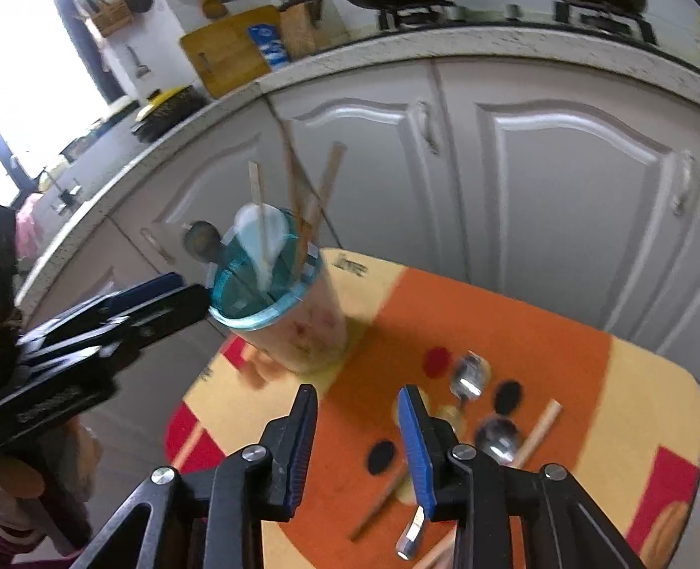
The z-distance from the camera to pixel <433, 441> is 7.9cm.
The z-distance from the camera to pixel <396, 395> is 28.2cm.
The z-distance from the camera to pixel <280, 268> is 31.6cm.
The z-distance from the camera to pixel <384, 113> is 53.1cm.
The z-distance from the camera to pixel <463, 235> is 65.4cm.
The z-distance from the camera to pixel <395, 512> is 20.6cm.
